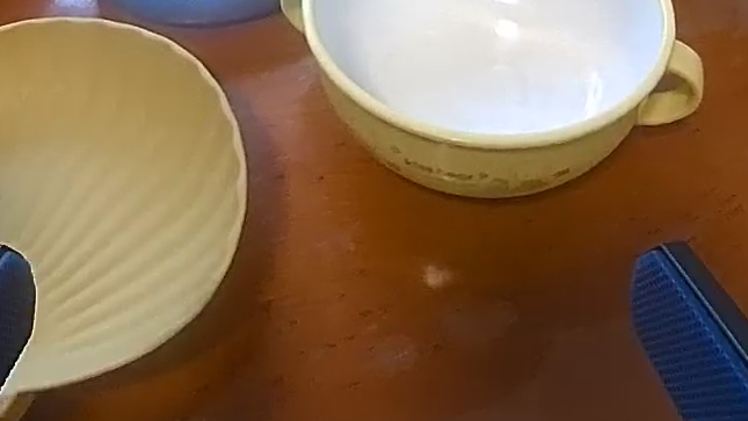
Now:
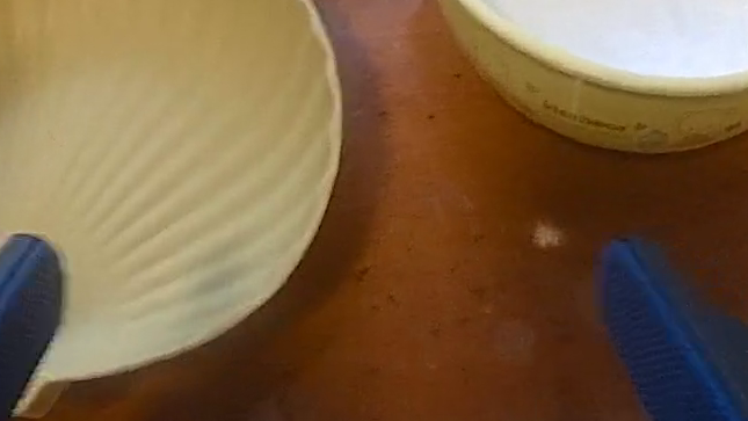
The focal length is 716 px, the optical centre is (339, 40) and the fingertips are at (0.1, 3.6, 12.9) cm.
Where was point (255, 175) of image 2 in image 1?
[175, 229]
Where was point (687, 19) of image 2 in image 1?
[532, 88]
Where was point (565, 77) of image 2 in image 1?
[423, 140]
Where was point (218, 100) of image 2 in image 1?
[142, 169]
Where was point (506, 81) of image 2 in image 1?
[376, 146]
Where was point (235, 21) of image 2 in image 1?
[155, 103]
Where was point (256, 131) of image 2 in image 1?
[175, 194]
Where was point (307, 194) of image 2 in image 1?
[218, 242]
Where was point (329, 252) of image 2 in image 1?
[238, 288]
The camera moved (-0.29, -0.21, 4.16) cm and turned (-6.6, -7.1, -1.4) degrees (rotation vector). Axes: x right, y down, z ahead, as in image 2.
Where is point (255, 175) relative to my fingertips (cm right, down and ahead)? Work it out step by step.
Match in image 1: (175, 229)
Lens distortion: too large to triangulate
Depth by eye: about 17.0 cm
Right of the camera = (x - centre x) * depth / focal length = (255 - 339) * 17.0 / 716 = -2.0 cm
Down from the camera = (y - centre y) * depth / focal length = (175 - 40) * 17.0 / 716 = 3.2 cm
Offset = (right, down, depth) - fingertips = (-2.0, 3.2, 17.0) - (0.1, 3.6, 12.9) = (-2.1, -0.4, 4.1) cm
Between the fingers? no
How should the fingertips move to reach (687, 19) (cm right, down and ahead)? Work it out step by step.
Match in image 1: (532, 88)
Lens distortion: too large to triangulate
Depth by eye: about 18.5 cm
Right of the camera: about 9.8 cm
Down from the camera: about -0.6 cm
Offset = (right, down, depth) - fingertips = (9.8, -0.6, 18.5) - (0.1, 3.6, 12.9) = (9.7, -4.2, 5.6) cm
Between the fingers? no
